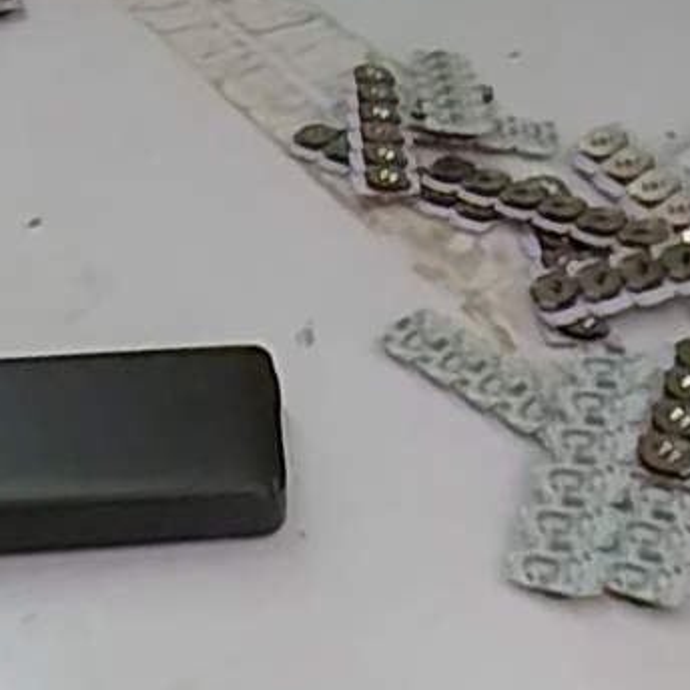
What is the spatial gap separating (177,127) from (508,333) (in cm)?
21.1

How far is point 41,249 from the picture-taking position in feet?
1.800

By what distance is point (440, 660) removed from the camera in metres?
0.397

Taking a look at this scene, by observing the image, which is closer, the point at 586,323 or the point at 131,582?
the point at 131,582

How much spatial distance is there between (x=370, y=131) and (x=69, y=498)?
10.15 inches

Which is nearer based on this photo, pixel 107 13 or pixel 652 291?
pixel 652 291

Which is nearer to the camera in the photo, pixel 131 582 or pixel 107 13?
pixel 131 582

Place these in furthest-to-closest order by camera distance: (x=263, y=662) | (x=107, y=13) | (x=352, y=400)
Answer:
(x=107, y=13)
(x=352, y=400)
(x=263, y=662)

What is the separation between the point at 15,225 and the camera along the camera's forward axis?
549 mm

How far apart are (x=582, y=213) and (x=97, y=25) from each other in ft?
1.000

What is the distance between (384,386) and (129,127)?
0.208 metres

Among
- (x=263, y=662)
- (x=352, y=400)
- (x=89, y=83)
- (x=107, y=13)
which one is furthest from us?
(x=107, y=13)

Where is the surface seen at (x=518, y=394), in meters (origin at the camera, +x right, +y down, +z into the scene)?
(0.063, 0.018, 0.476)

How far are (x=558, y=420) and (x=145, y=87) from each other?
29.7 centimetres

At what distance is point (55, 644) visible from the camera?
399mm

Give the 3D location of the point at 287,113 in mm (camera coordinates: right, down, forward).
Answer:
(-28, -114, 628)

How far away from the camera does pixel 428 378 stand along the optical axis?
48.6cm

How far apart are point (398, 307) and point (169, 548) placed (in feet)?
0.477

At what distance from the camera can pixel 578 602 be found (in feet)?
1.345

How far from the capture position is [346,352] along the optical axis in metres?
0.500

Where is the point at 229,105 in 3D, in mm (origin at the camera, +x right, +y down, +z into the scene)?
(-59, -122, 645)

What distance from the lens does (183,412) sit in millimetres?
438

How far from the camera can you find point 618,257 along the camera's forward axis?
52.6 cm
